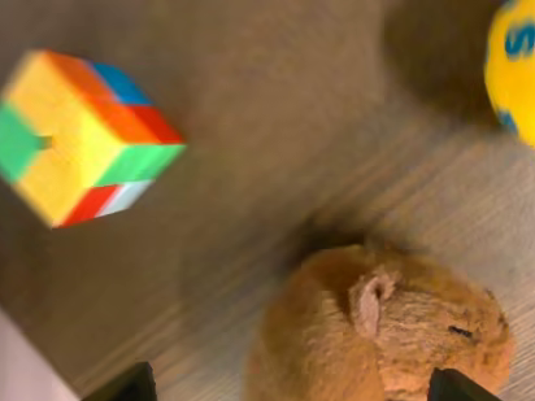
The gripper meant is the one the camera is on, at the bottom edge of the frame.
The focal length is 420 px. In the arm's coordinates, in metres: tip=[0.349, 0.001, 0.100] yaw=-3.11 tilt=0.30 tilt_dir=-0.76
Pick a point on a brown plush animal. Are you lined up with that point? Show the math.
Brown plush animal: pixel (374, 318)
Going straight down, the gripper lands at: (328, 305)
Offset right in the picture ≈ 0.015 m
Offset up in the picture ≈ -0.002 m
Picture right, in the arm's axes = (cos(yaw), sin(yaw)) = (cos(-3.11), sin(-3.11)) = (-1.000, -0.032)
Picture up, in the arm's axes = (-sin(yaw), cos(yaw)) = (0.032, -1.000)
Move = offset right × picture right + offset up × picture up = 0.015 × (-1.000, -0.032) + (-0.002) × (0.032, -1.000) = (-0.015, 0.002) m
Goal = tip + move = (0.349, 0.001) + (-0.015, 0.002) = (0.334, 0.003) m
Length of the move = √((-0.015)² + 0.002²) = 0.015 m
Lined up (within 0.02 m)? 0.015 < 0.02, so yes
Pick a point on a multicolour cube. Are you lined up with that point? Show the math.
Multicolour cube: pixel (74, 138)
Going straight down, the gripper lands at: (328, 305)
Offset right in the picture ≈ -0.103 m
Offset up in the picture ≈ 0.054 m
Picture right, in the arm's axes = (cos(yaw), sin(yaw)) = (cos(-3.11), sin(-3.11)) = (-1.000, -0.032)
Picture up, in the arm's axes = (-sin(yaw), cos(yaw)) = (0.032, -1.000)
Move = offset right × picture right + offset up × picture up = -0.103 × (-1.000, -0.032) + 0.054 × (0.032, -1.000) = (0.105, -0.051) m
Goal = tip + move = (0.349, 0.001) + (0.105, -0.051) = (0.454, -0.050) m
Length of the move = √(0.105² + (-0.051)²) = 0.117 m
Lined up (within 0.02 m)? 0.117 ≥ 0.02, so no
